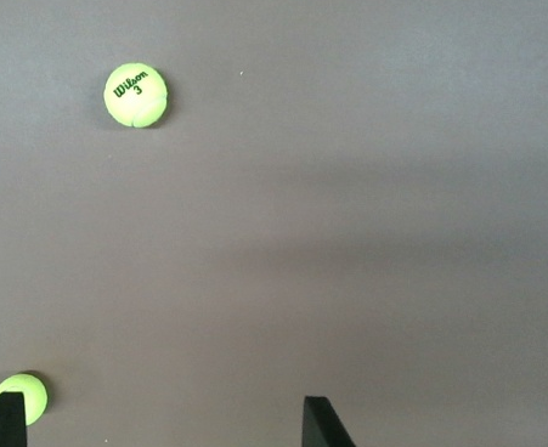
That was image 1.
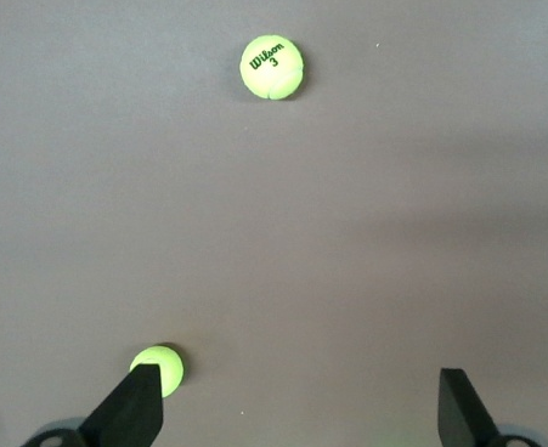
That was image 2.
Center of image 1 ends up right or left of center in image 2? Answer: right
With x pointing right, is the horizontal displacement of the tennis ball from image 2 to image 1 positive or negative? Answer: negative
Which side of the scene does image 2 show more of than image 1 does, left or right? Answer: left
